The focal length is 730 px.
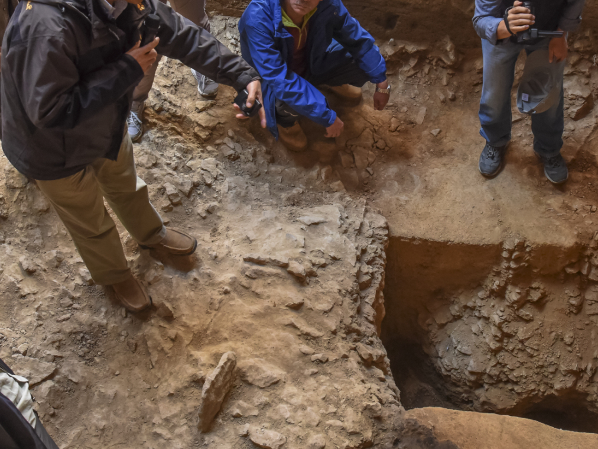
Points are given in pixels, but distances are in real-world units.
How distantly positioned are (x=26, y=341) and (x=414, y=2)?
10.2 ft

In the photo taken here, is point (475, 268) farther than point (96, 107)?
Yes

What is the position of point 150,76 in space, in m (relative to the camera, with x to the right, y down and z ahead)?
(-0.85, -0.87, 4.36)

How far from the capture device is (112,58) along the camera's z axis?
2912 millimetres

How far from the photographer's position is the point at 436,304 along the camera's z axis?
4726 mm

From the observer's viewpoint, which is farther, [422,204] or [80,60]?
[422,204]

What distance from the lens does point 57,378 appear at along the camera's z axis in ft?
11.6

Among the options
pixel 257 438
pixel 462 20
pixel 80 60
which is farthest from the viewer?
pixel 462 20

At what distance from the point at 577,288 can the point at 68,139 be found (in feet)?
10.1

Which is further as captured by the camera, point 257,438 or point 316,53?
point 316,53

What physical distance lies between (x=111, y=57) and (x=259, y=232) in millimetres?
1456

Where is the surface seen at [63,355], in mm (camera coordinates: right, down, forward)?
(-1068, 594, 3619)

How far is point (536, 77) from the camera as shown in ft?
12.8

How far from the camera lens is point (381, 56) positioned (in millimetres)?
4409

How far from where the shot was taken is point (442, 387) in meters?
4.73

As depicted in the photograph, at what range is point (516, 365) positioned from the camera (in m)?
4.45

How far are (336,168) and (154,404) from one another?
186 cm

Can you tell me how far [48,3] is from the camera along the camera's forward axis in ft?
8.68

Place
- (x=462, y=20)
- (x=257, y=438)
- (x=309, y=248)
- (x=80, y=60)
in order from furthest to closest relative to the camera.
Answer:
(x=462, y=20), (x=309, y=248), (x=257, y=438), (x=80, y=60)

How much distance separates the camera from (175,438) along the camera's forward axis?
3365mm

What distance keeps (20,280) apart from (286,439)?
154 cm

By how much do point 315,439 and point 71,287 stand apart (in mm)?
1429

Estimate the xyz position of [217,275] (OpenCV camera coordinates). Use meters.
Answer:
(-0.40, 0.26, 3.87)
